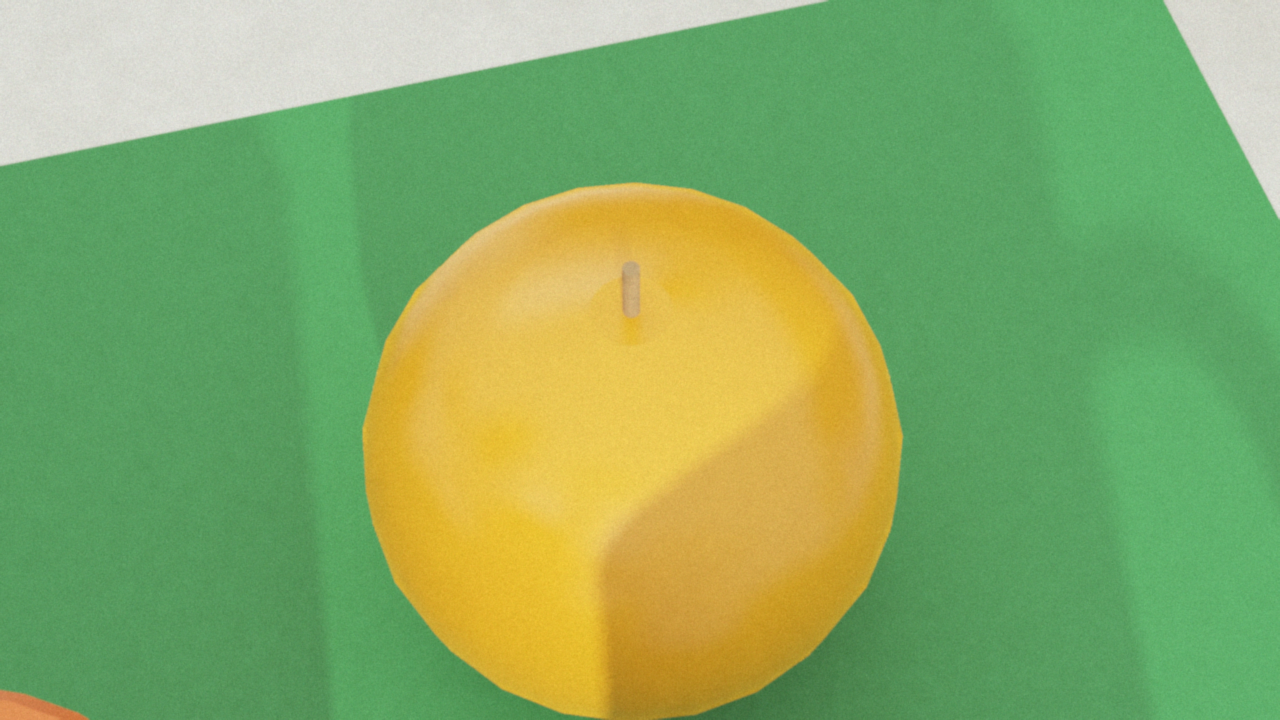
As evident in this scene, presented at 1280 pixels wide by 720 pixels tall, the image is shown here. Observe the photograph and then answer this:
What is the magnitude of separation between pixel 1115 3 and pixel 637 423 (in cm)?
19.0

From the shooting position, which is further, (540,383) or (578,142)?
(578,142)

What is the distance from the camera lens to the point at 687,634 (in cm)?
31.2

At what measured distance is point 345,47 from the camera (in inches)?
63.64

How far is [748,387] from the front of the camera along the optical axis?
309 mm

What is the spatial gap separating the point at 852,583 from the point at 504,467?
0.057 m

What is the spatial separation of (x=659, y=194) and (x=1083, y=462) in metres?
0.102

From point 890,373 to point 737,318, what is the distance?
0.090 meters

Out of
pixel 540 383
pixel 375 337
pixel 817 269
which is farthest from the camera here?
pixel 375 337

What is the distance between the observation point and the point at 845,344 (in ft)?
1.061

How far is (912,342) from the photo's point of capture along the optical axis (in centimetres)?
40.2

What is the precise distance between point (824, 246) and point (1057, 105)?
58mm

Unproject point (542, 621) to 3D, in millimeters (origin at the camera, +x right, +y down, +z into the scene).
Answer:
(-14, 37, 312)

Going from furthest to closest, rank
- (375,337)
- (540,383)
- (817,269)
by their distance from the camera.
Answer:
(375,337)
(817,269)
(540,383)

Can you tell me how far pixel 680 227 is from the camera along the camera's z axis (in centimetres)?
32.4

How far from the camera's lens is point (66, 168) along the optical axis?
0.424 meters

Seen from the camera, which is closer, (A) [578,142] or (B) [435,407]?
(B) [435,407]

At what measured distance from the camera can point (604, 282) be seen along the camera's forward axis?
0.315 m

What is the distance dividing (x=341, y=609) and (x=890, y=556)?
0.307 feet

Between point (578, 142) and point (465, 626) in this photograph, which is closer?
point (465, 626)

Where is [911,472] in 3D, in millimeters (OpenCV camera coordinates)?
(48, 20, 386)

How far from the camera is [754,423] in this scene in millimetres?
308

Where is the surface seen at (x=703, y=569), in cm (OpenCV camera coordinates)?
(0.9, 2.9, 30.7)
